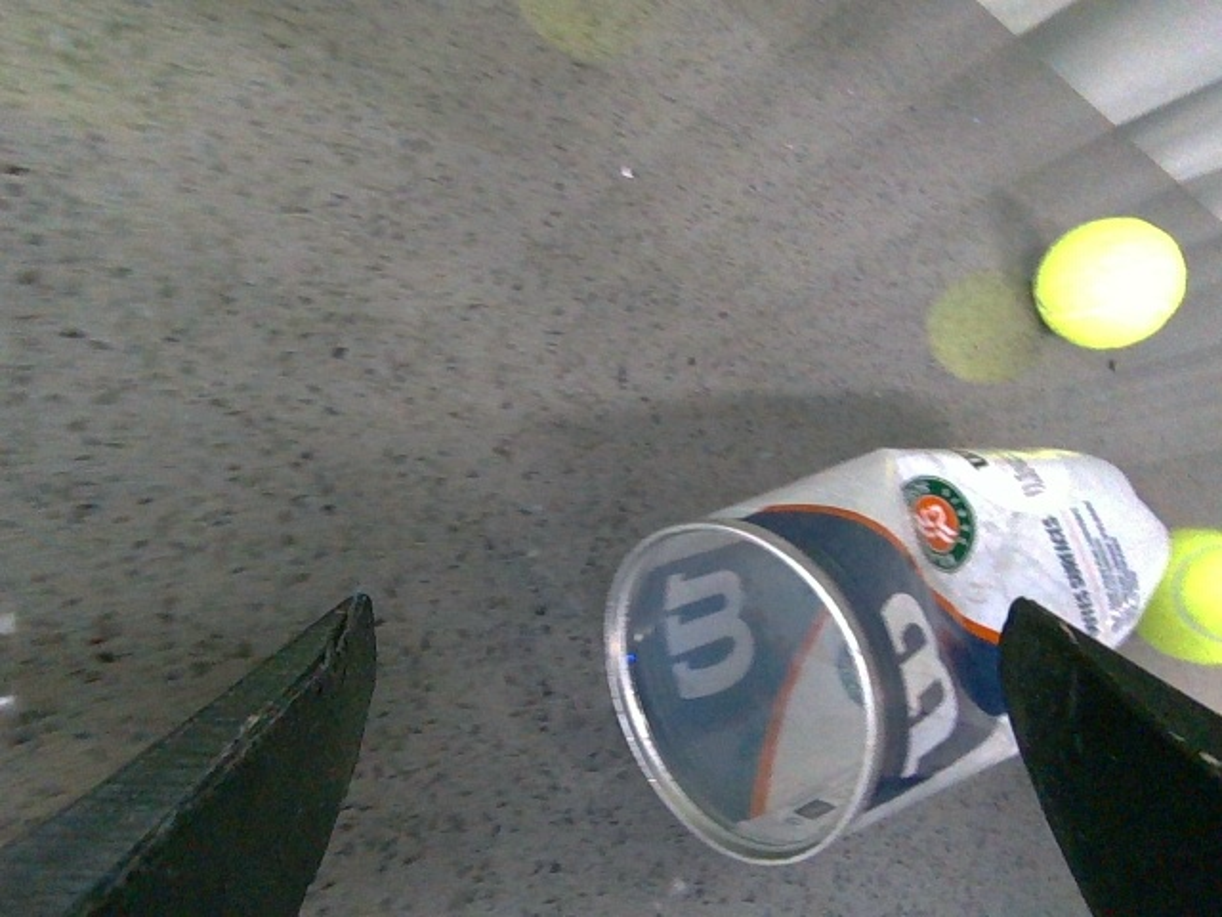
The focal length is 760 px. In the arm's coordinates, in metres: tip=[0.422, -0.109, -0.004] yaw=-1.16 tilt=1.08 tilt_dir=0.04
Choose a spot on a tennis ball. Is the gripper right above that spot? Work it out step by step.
Tennis ball: at (1114, 276)
Where the gripper would land: (429, 703)
Gap right in the picture ≈ 0.313 m
Gap up in the picture ≈ 0.229 m
Picture right, in the arm's axes = (cos(yaw), sin(yaw)) = (cos(-1.16), sin(-1.16)) = (0.399, -0.917)
Picture up, in the arm's axes = (-sin(yaw), cos(yaw)) = (0.917, 0.399)
Move = gap right × picture right + gap up × picture up = 0.313 × (0.399, -0.917) + 0.229 × (0.917, 0.399) = (0.335, -0.196) m
Goal = tip + move = (0.422, -0.109) + (0.335, -0.196) = (0.757, -0.305) m
Length of the move = √(0.335² + (-0.196)²) = 0.388 m
Lined up (within 0.02 m)? 0.388 ≥ 0.02, so no
